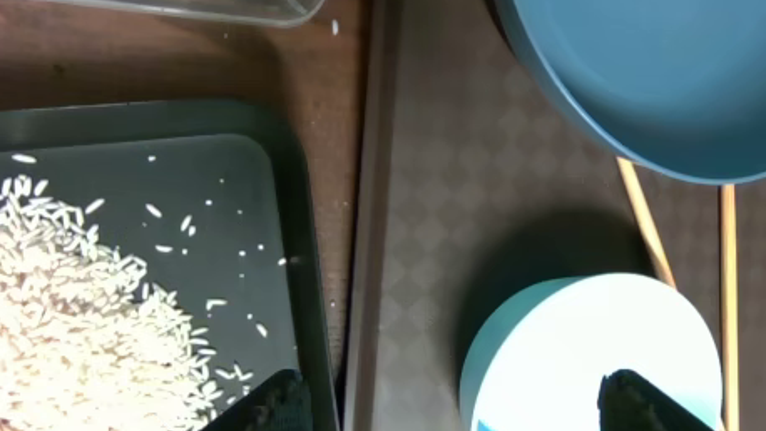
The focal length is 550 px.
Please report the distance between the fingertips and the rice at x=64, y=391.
166 millimetres.
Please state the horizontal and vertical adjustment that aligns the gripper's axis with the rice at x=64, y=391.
135 millimetres to the left; 68 millimetres down.
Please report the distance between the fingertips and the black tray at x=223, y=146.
152 millimetres.
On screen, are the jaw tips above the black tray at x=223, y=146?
No.
